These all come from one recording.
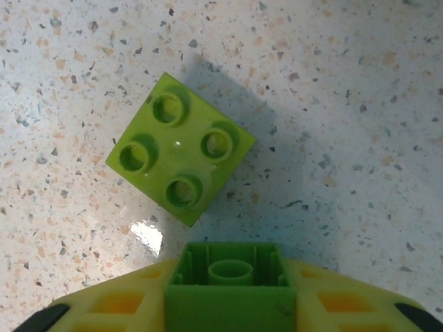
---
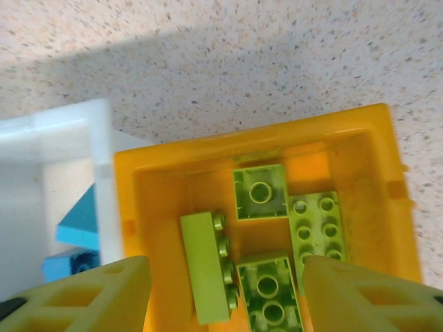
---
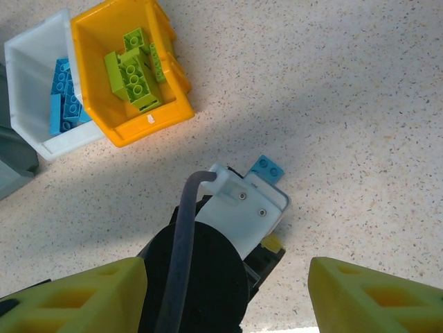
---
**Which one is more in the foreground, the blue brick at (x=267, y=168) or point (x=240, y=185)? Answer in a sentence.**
The nearer one is point (x=240, y=185).

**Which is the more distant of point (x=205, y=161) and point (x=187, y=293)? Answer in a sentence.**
Point (x=205, y=161) lies farther out.

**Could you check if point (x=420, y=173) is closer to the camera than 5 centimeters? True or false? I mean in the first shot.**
False

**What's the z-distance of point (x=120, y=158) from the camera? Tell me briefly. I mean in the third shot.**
Somewhere near 40.1 centimeters.

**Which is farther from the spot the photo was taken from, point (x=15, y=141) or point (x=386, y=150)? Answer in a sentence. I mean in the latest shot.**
Point (x=15, y=141) is the more distant one.

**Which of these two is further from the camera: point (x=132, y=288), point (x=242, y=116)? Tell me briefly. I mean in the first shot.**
Probably point (x=242, y=116).

